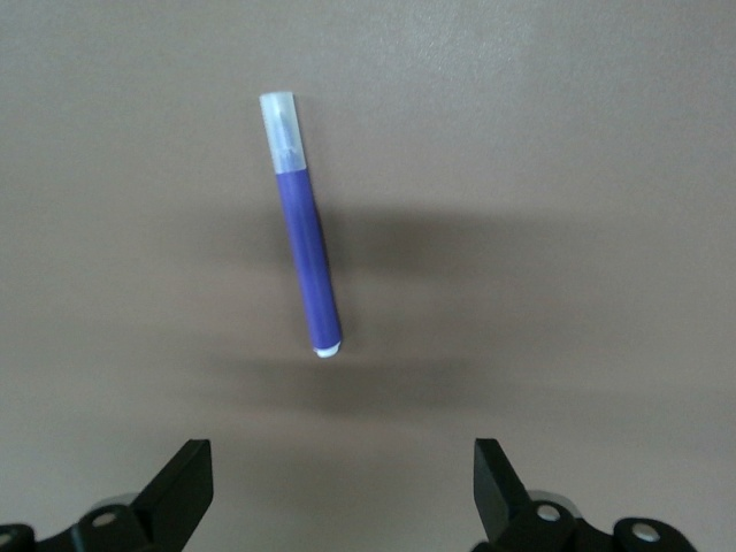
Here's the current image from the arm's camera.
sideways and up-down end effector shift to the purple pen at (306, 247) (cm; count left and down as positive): +2.2, -7.3
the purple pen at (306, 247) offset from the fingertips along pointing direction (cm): 6.2
